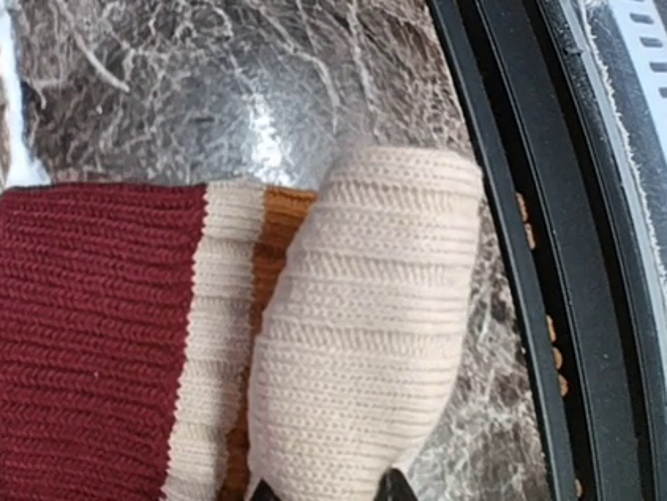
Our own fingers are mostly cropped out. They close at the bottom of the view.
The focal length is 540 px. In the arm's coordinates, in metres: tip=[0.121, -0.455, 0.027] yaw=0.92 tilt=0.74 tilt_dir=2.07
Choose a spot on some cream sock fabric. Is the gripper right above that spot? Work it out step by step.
Cream sock fabric: pixel (356, 354)
Spot straight below the gripper: (331, 488)
Gap right in the picture ≈ -0.001 m
Gap up in the picture ≈ 0.026 m
Picture right, in the arm's axes = (cos(yaw), sin(yaw)) = (cos(0.92), sin(0.92)) = (0.606, 0.796)
Picture up, in the arm's axes = (-sin(yaw), cos(yaw)) = (-0.796, 0.606)
Move = gap right * picture right + gap up * picture up = -0.001 * (0.606, 0.796) + 0.026 * (-0.796, 0.606) = (-0.021, 0.015) m
New position = tip + move = (0.121, -0.455) + (-0.021, 0.015) = (0.100, -0.440) m
Distance to move = sqrt((-0.021)^2 + 0.015^2) = 0.026 m
Lined up (within 0.02 m)? 0.026 >= 0.02, so no
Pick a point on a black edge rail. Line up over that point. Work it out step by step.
Black edge rail: pixel (493, 29)
Spot straight below the gripper: (331, 488)
Gap right in the picture ≈ 0.063 m
Gap up in the picture ≈ 0.118 m
Picture right, in the arm's axes = (cos(yaw), sin(yaw)) = (cos(0.92), sin(0.92)) = (0.606, 0.796)
Picture up, in the arm's axes = (-sin(yaw), cos(yaw)) = (-0.796, 0.606)
Move = gap right * picture right + gap up * picture up = 0.063 * (0.606, 0.796) + 0.118 * (-0.796, 0.606) = (-0.056, 0.122) m
New position = tip + move = (0.121, -0.455) + (-0.056, 0.122) = (0.065, -0.333) m
Distance to move = sqrt((-0.056)^2 + 0.122^2) = 0.134 m
Lined up before moving (within 0.02 m)? 0.134 >= 0.02, so no
